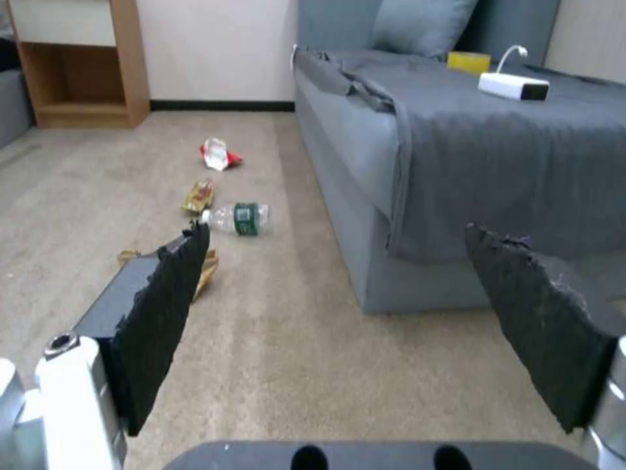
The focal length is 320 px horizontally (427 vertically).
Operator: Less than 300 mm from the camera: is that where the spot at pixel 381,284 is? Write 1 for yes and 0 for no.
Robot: 0
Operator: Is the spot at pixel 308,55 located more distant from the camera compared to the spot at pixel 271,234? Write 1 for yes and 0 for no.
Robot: 1
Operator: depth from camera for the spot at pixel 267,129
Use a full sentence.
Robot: The camera's distance to the spot at pixel 267,129 comes out to 1623 mm.
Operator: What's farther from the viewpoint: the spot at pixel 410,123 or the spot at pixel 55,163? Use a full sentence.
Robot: Between the spot at pixel 410,123 and the spot at pixel 55,163, the object deeper in the scene is the spot at pixel 55,163.
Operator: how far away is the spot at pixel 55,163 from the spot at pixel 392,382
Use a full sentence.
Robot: A straight line from the spot at pixel 392,382 to the spot at pixel 55,163 would be 1290 mm long.
